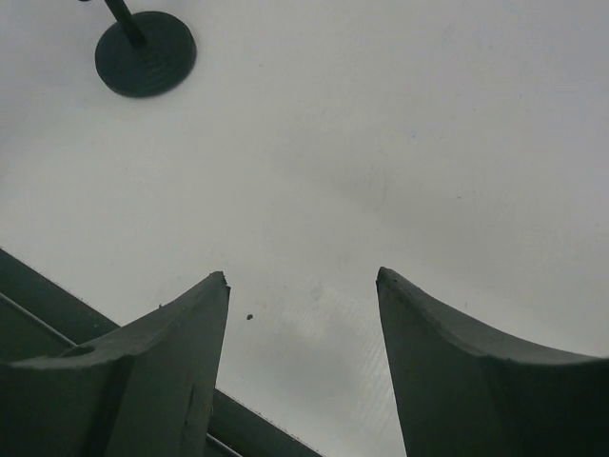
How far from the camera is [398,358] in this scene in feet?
0.382

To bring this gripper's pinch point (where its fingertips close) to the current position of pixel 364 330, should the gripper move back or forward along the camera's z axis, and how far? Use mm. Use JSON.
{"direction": "forward", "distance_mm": 173}

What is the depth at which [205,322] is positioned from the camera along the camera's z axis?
11.5 cm

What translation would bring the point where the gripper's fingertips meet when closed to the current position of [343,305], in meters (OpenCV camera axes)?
(0.035, 0.046, 0.180)

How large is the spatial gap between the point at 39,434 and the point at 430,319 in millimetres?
79

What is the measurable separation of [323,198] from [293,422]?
0.199 metres

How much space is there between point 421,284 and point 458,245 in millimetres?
52

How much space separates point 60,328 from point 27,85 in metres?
0.286

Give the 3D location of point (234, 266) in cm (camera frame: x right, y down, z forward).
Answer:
(-6.6, 3.0, 34.4)

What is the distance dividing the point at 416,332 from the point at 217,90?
1.240ft

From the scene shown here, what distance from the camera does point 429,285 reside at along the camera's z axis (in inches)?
13.06

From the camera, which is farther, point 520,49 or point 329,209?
point 520,49

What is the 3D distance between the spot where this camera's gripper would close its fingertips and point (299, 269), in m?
0.192

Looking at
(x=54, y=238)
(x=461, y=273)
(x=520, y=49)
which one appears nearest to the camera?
(x=461, y=273)

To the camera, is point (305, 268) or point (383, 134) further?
point (383, 134)

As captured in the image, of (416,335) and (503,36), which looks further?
(503,36)

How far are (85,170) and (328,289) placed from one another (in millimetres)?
279

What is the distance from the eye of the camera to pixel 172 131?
391mm

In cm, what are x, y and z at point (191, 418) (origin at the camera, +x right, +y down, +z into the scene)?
(-3.1, 5.1, 10.1)

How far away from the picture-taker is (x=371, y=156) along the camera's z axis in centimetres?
37.2

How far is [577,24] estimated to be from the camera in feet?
1.346

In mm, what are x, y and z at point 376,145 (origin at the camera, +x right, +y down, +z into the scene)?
(72, -90, 376)

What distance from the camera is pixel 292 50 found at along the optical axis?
16.36 inches

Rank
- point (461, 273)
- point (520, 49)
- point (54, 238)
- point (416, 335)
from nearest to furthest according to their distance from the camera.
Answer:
point (416, 335), point (461, 273), point (54, 238), point (520, 49)

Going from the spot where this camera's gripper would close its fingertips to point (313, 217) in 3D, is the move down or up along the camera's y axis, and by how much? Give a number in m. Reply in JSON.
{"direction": "up", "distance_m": 0.033}

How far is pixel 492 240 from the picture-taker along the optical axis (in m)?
0.341

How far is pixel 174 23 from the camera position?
42.2 centimetres
